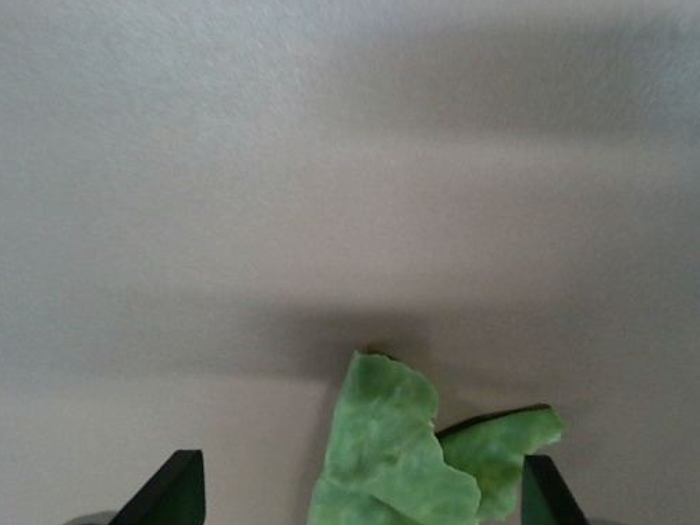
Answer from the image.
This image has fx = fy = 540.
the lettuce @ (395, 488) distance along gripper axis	39 mm
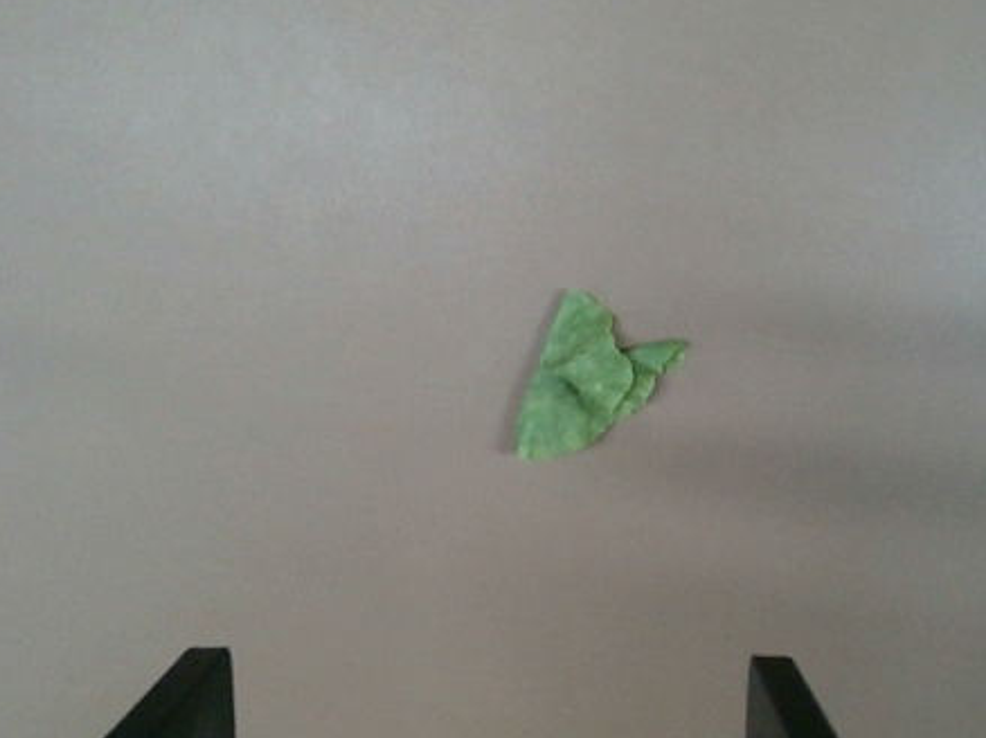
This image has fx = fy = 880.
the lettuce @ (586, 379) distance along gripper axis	403 mm
